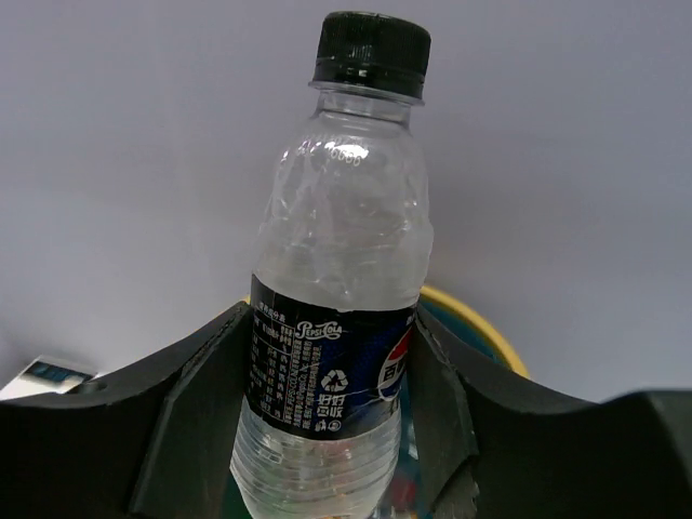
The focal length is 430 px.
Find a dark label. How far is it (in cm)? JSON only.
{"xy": [328, 367], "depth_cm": 11.6}
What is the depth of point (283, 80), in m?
0.31
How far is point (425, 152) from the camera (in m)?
0.31
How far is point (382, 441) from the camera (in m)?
0.13
